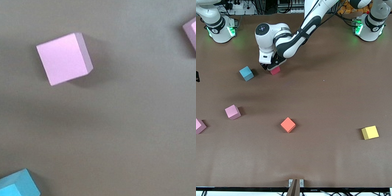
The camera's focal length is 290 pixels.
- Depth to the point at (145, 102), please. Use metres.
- 0.474 m
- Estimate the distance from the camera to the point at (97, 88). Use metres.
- 0.478 m
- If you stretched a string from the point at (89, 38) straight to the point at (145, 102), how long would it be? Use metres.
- 0.138 m
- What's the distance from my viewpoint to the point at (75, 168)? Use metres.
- 0.514 m
